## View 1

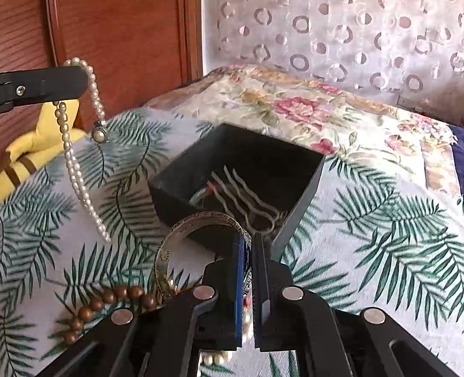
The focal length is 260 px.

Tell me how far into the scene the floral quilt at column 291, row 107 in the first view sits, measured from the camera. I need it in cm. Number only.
110.7
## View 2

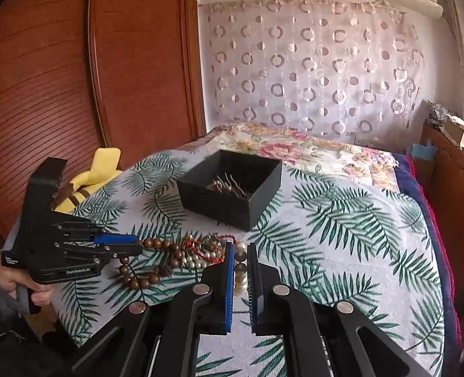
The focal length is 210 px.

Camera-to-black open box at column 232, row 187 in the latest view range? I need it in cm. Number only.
34.8
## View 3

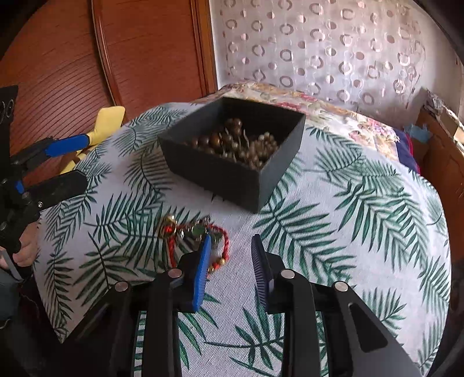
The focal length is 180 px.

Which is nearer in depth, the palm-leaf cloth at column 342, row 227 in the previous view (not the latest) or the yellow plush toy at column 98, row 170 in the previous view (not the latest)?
palm-leaf cloth
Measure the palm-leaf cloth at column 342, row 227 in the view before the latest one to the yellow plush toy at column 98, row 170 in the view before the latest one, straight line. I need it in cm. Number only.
74.4
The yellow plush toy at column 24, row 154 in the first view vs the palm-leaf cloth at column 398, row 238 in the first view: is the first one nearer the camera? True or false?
false
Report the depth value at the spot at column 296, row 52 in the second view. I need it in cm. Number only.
162.9
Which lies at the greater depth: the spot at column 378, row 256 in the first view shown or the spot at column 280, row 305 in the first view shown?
spot at column 378, row 256 in the first view shown
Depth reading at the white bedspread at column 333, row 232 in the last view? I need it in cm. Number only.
15.0
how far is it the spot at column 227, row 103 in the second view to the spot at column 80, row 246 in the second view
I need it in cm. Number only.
234.2
